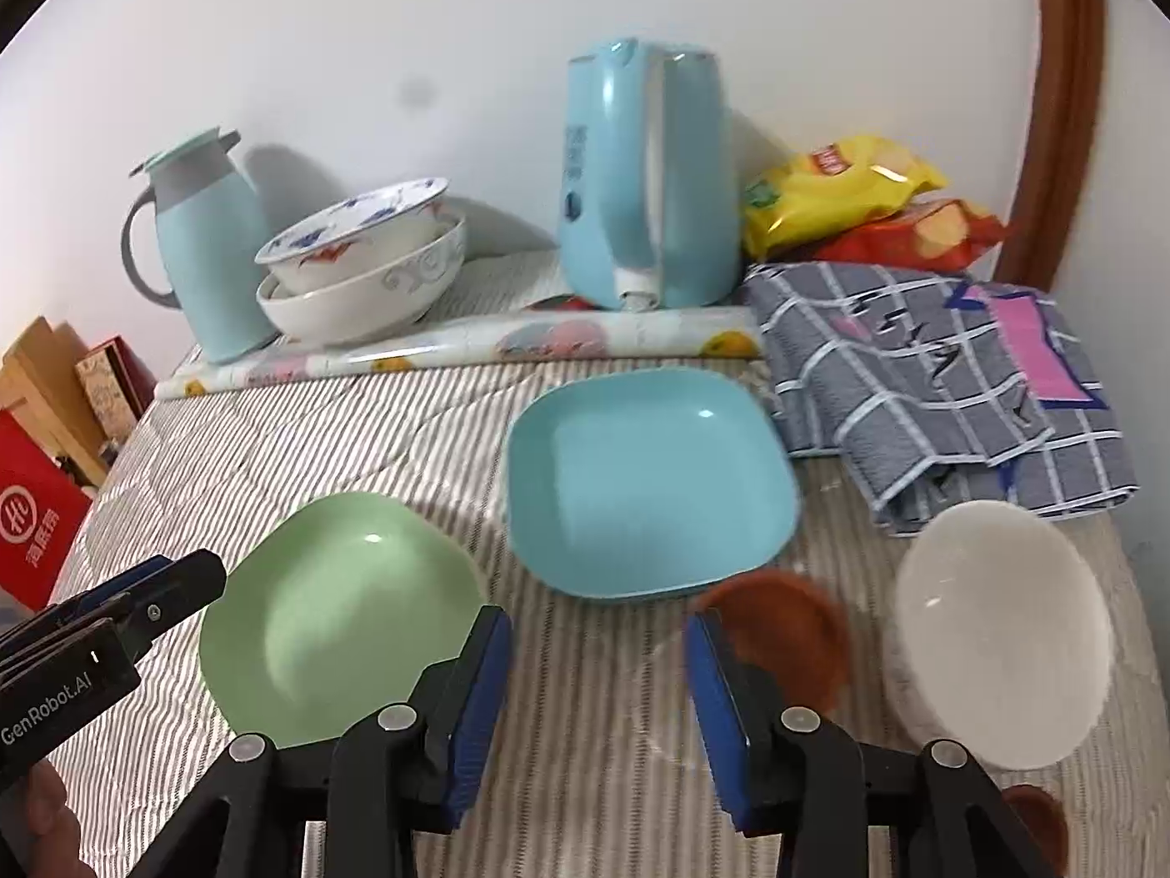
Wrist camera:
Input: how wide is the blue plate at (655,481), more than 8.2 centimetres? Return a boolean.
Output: true
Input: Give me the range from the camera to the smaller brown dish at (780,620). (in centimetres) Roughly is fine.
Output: about 21 centimetres
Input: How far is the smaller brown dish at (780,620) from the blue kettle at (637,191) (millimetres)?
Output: about 233 millimetres
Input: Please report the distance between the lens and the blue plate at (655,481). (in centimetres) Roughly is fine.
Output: about 28 centimetres
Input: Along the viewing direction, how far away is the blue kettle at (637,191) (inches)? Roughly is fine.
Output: about 10 inches
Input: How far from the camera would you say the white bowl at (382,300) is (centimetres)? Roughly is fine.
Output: about 34 centimetres
